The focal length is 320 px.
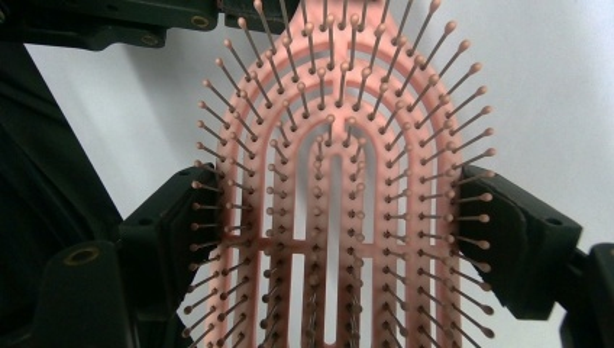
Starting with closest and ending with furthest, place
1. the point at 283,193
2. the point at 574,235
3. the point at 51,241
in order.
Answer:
1. the point at 574,235
2. the point at 283,193
3. the point at 51,241

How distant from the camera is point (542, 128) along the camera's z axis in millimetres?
132

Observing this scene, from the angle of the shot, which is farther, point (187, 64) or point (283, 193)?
point (187, 64)

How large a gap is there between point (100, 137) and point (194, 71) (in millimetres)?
61

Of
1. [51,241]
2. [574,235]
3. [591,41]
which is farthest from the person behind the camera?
[51,241]

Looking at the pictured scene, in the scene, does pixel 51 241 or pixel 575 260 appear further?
pixel 51 241

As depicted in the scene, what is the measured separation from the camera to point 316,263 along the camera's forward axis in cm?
8.3

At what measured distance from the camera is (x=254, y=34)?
136mm

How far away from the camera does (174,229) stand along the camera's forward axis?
67mm

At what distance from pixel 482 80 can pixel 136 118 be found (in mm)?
158

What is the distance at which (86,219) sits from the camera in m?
0.206

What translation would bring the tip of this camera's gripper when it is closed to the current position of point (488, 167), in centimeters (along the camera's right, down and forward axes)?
(7.2, -0.9, 2.6)

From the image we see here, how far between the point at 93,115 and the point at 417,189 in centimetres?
15.7

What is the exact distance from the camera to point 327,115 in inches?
3.11

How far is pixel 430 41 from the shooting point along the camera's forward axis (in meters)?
0.129

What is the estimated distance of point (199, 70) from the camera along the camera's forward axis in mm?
143

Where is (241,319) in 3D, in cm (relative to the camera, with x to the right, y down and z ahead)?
(-1.8, 4.0, 8.5)

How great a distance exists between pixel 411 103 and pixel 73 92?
0.161 metres

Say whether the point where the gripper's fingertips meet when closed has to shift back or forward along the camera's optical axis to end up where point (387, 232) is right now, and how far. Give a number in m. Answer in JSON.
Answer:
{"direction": "back", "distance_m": 0.030}

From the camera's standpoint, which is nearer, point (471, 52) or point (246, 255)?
point (246, 255)

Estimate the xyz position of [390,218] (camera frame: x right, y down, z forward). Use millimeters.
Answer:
(22, 12, 82)

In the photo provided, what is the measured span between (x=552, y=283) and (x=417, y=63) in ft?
0.183

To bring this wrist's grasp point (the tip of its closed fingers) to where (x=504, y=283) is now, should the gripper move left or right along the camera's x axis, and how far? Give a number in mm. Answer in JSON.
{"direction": "right", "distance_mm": 36}

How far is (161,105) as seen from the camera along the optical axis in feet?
0.491

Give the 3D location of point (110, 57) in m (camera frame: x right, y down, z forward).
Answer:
(-0.092, -0.055, 0.147)

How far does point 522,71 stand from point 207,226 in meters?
0.135

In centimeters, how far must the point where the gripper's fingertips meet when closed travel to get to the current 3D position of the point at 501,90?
8.6
